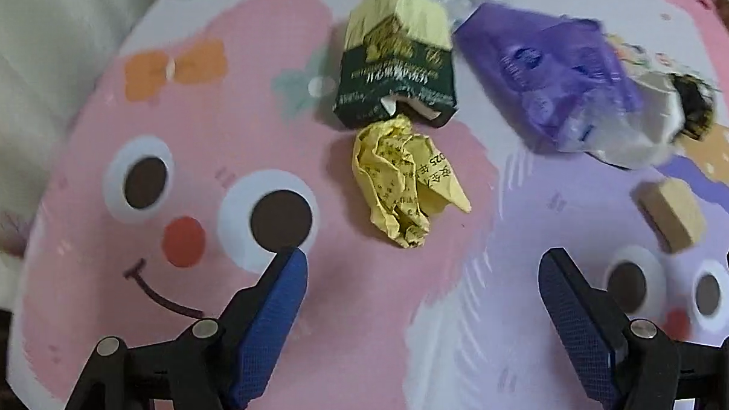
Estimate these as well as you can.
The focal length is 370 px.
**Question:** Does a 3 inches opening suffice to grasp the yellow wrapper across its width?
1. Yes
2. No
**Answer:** 1.

